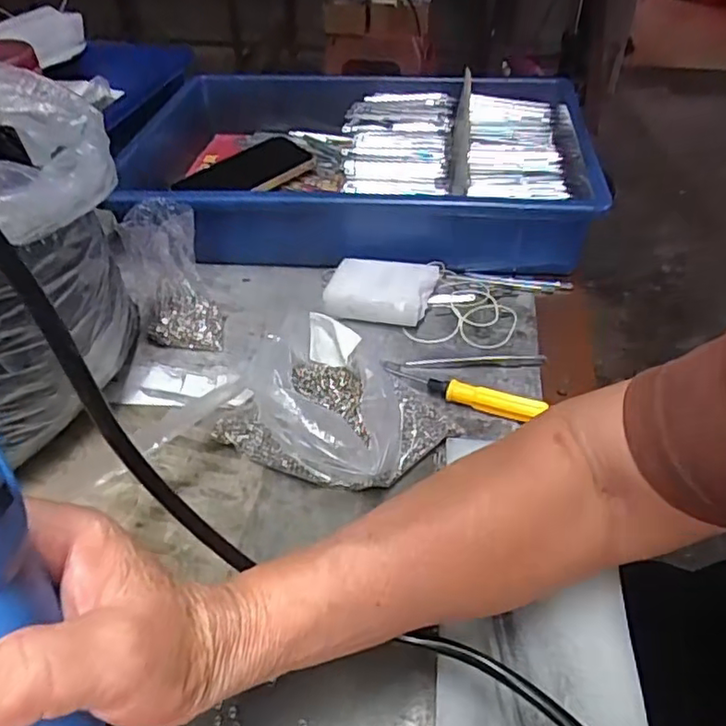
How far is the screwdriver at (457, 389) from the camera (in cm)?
42.9
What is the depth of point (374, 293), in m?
0.497
